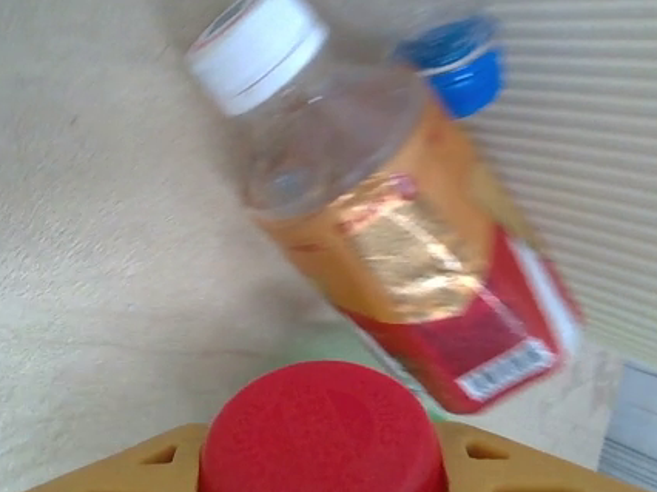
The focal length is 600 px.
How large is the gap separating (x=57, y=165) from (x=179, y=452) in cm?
7.8

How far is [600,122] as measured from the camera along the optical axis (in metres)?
0.17

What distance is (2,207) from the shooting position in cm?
12.5

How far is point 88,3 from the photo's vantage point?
0.13 m

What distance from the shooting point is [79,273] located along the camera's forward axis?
0.462 feet

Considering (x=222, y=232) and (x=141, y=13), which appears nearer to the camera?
(x=141, y=13)

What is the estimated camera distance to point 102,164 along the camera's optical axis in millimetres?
138

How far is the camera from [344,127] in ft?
0.47

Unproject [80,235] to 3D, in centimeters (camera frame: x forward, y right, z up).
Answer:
(13.9, -5.8, 0.3)

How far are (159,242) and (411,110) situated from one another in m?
0.07

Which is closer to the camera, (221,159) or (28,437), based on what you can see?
(28,437)

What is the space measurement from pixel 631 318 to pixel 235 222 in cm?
13.6

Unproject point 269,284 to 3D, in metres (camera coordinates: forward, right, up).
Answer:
(0.186, -0.018, -0.012)

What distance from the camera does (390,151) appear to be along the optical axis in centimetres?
13.5

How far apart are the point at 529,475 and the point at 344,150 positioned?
8.6 centimetres

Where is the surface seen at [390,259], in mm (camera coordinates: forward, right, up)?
(144, 15, -3)

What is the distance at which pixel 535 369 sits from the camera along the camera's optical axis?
172 millimetres

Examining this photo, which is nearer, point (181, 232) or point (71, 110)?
point (71, 110)

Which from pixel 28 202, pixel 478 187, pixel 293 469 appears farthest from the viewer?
pixel 478 187

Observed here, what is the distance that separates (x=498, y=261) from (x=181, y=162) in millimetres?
85

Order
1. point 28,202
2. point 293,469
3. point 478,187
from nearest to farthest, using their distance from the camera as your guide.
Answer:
point 293,469, point 28,202, point 478,187

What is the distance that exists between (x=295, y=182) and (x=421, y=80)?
41 mm

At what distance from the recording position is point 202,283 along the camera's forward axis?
0.17 m
